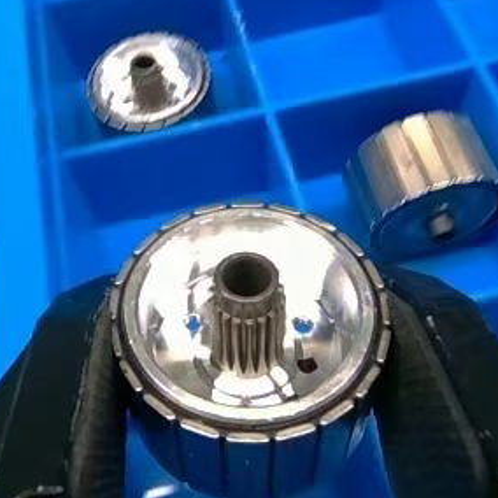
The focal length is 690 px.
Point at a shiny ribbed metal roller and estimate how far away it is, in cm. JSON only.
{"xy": [425, 181], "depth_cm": 14.9}
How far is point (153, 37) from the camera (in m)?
0.186
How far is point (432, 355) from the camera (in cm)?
7.6
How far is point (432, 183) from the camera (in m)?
0.148
